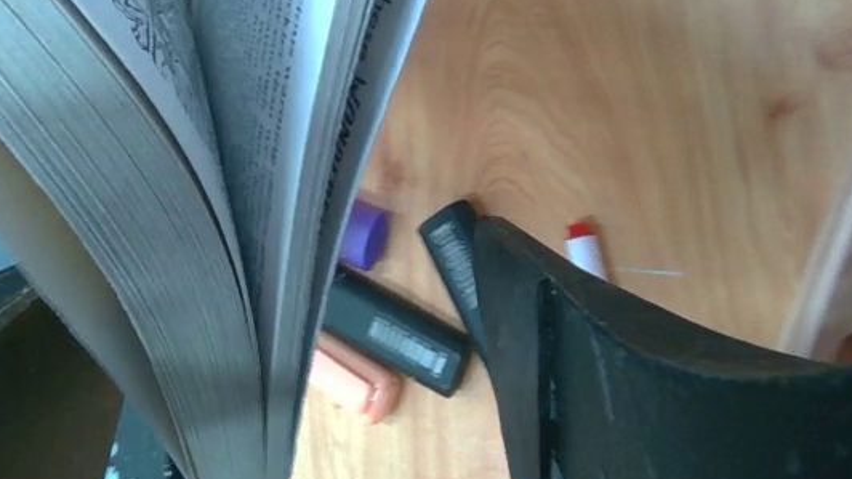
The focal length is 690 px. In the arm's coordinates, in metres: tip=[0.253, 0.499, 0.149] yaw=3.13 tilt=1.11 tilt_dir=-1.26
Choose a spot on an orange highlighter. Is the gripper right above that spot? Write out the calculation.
Orange highlighter: pixel (348, 377)
Where the gripper would land: (511, 227)
Error right in the image ≈ -0.064 m
Error up in the image ≈ -0.058 m
Image right, in the arm's axes = (cos(yaw), sin(yaw)) = (cos(3.13), sin(3.13)) = (-1.000, 0.012)
Image up, in the arm's axes = (-sin(yaw), cos(yaw)) = (-0.012, -1.000)
Move = error right × image right + error up × image up = -0.064 × (-1.000, 0.012) + (-0.058) × (-0.012, -1.000) = (0.065, 0.057) m
New position = tip + move = (0.253, 0.499) + (0.065, 0.057) = (0.318, 0.556) m
Length of the move = √(0.065² + 0.057²) = 0.086 m
Lined up (within 0.02 m)? 0.086 ≥ 0.02, so no
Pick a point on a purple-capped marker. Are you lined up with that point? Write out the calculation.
Purple-capped marker: pixel (367, 223)
Where the gripper would land: (511, 227)
Error right in the image ≈ -0.057 m
Error up in the image ≈ 0.002 m
Image right, in the arm's axes = (cos(yaw), sin(yaw)) = (cos(3.13), sin(3.13)) = (-1.000, 0.012)
Image up, in the arm's axes = (-sin(yaw), cos(yaw)) = (-0.012, -1.000)
Move = error right × image right + error up × image up = -0.057 × (-1.000, 0.012) + 0.002 × (-0.012, -1.000) = (0.057, -0.003) m
New position = tip + move = (0.253, 0.499) + (0.057, -0.003) = (0.310, 0.496) m
Length of the move = √(0.057² + (-0.003)²) = 0.057 m
Lined up (within 0.02 m)? 0.057 ≥ 0.02, so no
